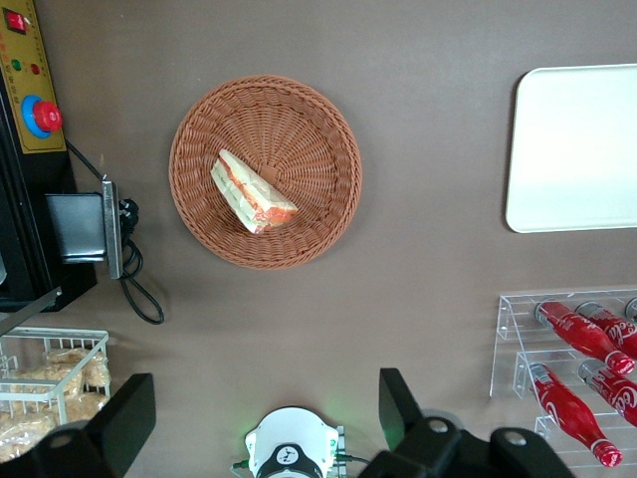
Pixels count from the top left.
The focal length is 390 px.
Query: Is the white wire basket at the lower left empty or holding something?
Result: holding several packages
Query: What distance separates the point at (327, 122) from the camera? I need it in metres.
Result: 0.582
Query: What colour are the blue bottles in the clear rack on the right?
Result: red
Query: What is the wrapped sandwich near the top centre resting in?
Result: a round wicker basket
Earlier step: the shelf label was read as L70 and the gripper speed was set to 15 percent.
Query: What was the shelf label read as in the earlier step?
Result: L70
